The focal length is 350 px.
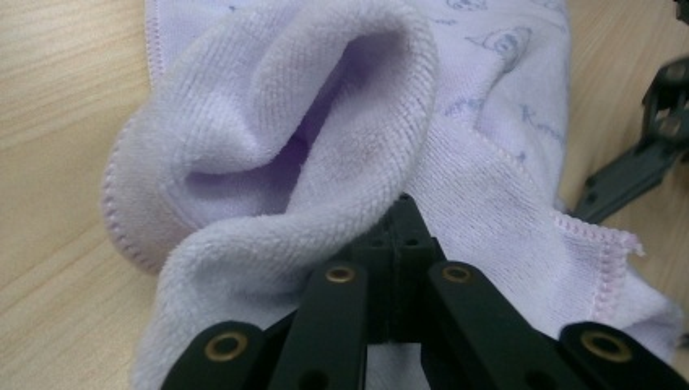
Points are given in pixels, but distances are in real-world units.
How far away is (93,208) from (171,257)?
5.1 centimetres

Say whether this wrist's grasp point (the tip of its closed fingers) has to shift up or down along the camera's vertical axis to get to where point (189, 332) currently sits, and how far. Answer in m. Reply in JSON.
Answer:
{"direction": "down", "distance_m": 0.021}

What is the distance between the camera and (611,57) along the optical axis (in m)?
0.247

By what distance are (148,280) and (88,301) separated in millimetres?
16

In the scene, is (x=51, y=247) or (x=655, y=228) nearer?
(x=51, y=247)

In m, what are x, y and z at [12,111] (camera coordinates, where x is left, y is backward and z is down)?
(0.108, -0.114, -0.027)

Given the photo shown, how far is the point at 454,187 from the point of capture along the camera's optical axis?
0.101 metres

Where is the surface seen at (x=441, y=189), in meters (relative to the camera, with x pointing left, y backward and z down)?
(-0.028, -0.101, -0.002)

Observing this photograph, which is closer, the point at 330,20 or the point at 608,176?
the point at 330,20

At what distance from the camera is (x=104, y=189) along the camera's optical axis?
0.090m

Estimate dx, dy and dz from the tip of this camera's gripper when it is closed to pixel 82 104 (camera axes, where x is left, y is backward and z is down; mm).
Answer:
(101, -8, -39)

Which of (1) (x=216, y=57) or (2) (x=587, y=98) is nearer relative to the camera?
(1) (x=216, y=57)

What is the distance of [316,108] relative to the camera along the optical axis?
9.8 cm

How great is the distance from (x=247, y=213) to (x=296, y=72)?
3.9 cm

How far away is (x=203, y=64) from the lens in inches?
3.34

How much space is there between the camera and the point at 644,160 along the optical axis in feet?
0.407

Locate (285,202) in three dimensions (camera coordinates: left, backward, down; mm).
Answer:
(17, -102, 2)

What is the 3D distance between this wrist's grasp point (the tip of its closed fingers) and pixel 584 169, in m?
0.131

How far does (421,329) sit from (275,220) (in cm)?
4.1

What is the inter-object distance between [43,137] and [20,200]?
0.023 meters

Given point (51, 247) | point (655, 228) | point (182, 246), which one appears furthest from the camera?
point (655, 228)

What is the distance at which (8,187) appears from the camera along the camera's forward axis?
0.103 meters

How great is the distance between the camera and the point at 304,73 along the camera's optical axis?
0.087m

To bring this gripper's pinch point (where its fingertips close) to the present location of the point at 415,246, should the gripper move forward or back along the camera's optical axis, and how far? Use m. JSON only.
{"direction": "back", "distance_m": 0.036}

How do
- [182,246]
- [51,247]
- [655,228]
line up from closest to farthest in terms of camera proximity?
[182,246] < [51,247] < [655,228]

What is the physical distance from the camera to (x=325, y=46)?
85 millimetres

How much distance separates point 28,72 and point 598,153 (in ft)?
0.842
